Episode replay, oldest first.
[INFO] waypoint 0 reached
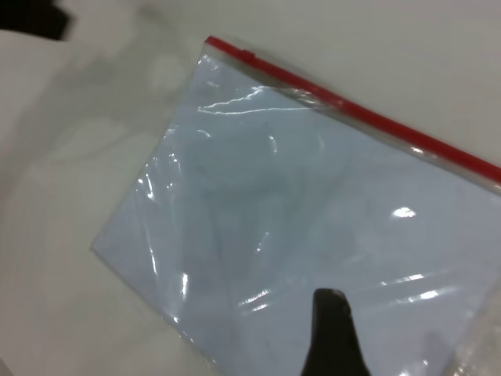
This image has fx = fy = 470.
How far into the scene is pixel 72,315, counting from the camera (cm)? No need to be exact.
43

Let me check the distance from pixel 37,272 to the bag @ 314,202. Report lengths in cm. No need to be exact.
28

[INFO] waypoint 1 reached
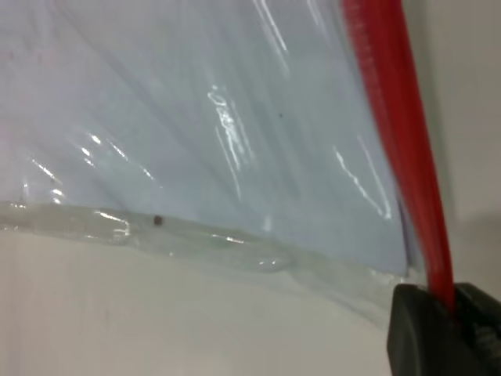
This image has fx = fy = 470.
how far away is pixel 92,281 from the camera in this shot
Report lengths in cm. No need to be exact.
21

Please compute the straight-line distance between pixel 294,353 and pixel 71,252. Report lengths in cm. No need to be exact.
11

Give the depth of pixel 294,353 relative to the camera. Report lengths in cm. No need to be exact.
17

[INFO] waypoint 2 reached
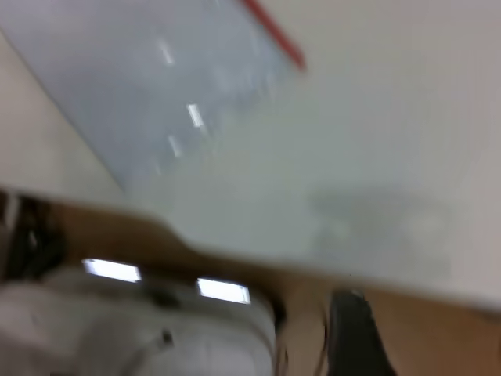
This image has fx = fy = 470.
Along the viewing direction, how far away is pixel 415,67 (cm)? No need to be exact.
49

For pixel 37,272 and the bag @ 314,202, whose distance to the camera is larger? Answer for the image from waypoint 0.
pixel 37,272

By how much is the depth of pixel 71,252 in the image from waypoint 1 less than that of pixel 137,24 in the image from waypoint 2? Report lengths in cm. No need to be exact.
30

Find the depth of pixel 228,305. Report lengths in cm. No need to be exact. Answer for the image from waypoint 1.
19

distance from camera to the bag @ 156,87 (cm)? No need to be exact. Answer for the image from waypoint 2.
51

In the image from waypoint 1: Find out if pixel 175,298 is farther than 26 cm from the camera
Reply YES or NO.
NO.

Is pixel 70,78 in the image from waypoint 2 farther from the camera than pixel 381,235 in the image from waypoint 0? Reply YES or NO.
YES.

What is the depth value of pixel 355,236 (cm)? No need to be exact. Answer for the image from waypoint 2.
49

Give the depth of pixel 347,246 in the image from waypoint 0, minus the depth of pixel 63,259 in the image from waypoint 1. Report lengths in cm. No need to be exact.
13

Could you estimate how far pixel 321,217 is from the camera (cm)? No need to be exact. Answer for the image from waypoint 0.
36

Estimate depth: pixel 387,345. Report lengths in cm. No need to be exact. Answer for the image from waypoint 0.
32

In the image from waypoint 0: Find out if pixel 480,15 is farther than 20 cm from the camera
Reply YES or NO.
YES.

